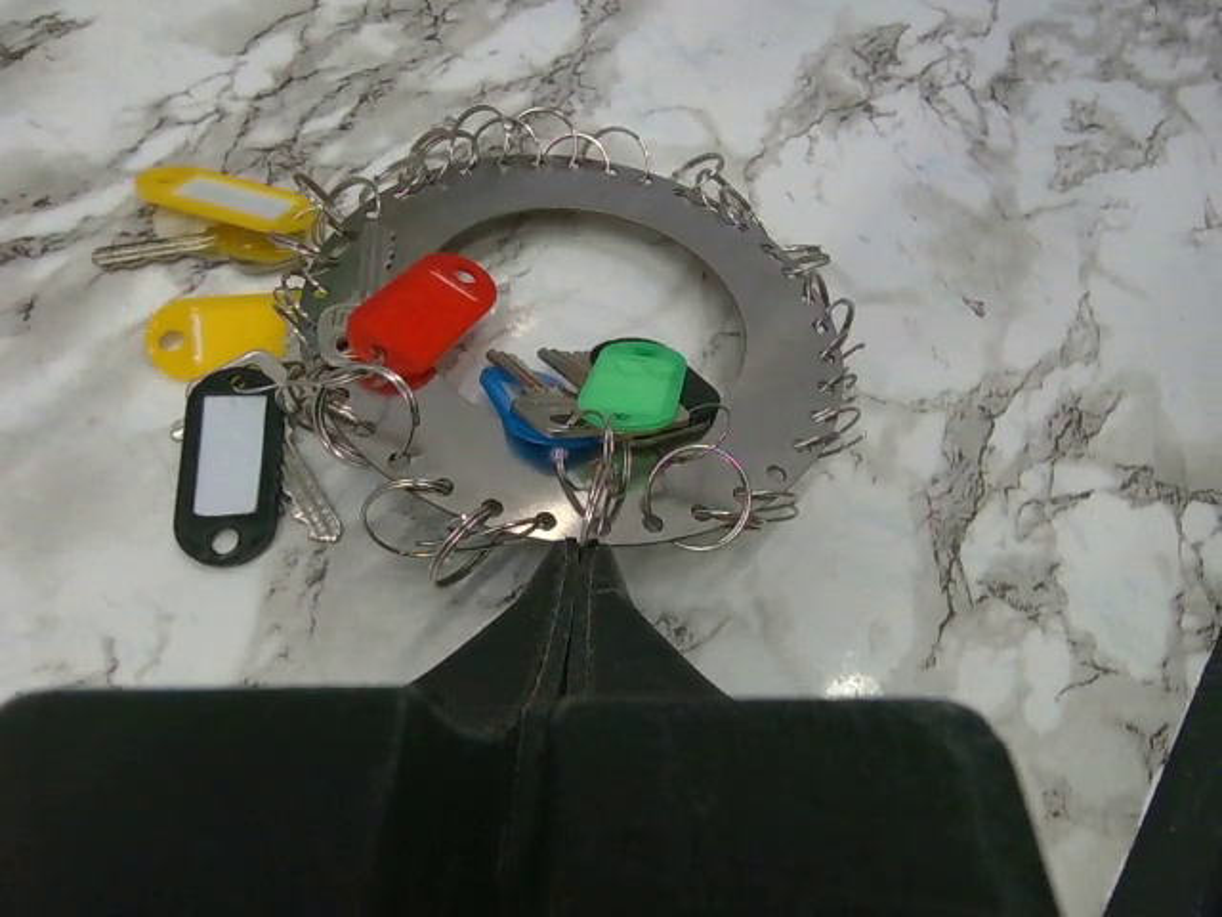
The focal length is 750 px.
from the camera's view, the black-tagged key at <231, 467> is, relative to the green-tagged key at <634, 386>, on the left.
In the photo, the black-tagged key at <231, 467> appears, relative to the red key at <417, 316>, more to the left.
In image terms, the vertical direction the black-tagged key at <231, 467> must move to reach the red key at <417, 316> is up.
